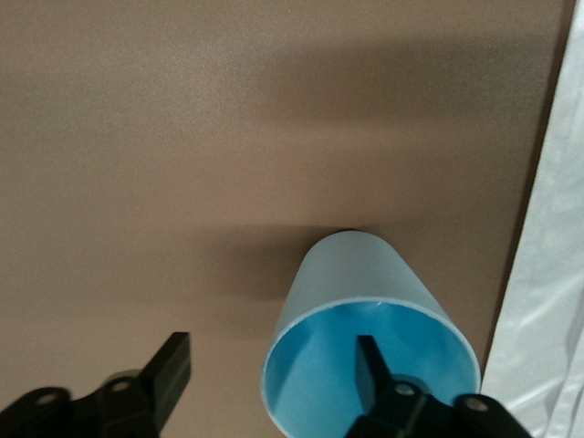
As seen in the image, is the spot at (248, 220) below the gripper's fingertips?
no
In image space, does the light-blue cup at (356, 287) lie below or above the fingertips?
above
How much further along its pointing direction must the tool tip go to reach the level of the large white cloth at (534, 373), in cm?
roughly 4.7 cm
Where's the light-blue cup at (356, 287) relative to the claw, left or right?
right
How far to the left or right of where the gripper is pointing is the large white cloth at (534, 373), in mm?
156 mm to the right
